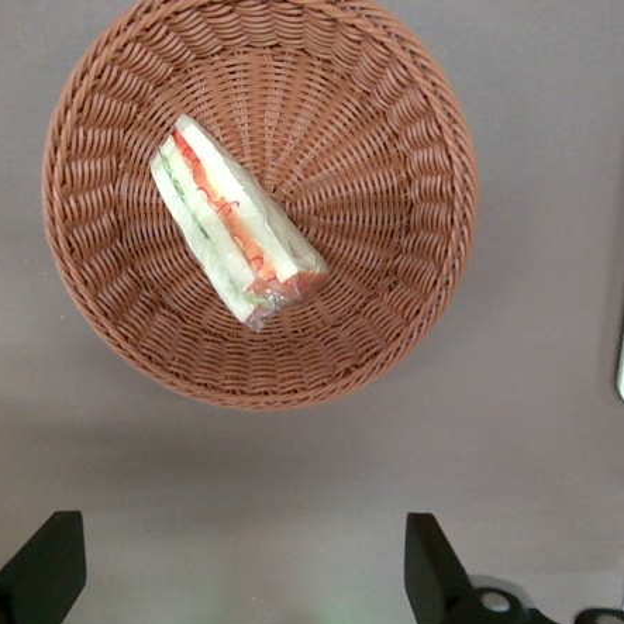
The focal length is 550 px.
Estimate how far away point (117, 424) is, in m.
0.497
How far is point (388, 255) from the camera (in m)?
0.420
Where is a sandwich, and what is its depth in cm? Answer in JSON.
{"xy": [237, 235], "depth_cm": 32.1}
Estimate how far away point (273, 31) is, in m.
0.350
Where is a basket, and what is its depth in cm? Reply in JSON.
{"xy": [400, 302], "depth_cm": 41.3}
